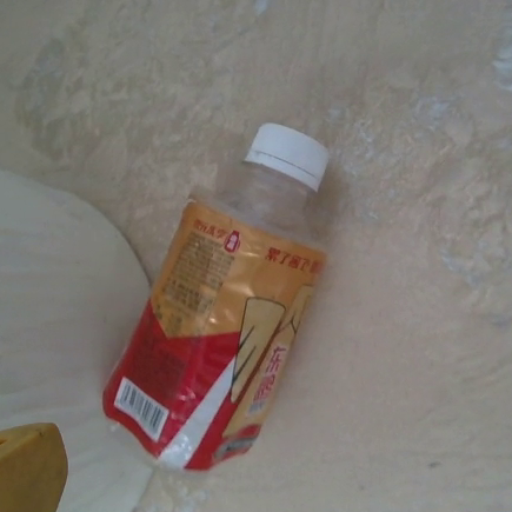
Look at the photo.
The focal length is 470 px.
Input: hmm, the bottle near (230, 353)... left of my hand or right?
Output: left
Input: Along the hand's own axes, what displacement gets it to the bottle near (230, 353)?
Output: 23 mm left, 22 mm down and 63 mm forward
